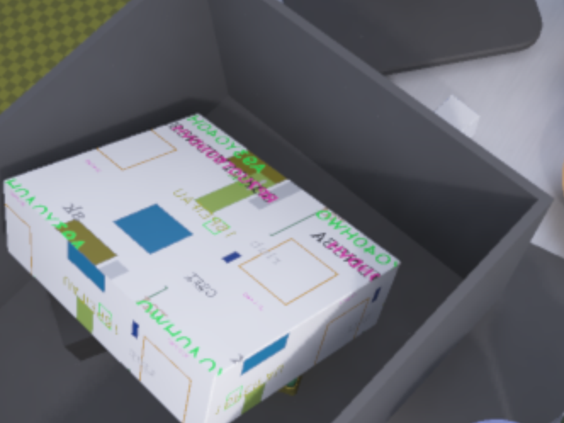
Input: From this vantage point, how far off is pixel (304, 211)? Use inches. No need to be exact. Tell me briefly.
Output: About 22 inches.
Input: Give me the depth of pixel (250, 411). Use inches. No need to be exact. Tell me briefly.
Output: Estimated at 23 inches.
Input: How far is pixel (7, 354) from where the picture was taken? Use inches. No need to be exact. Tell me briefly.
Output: Roughly 25 inches.
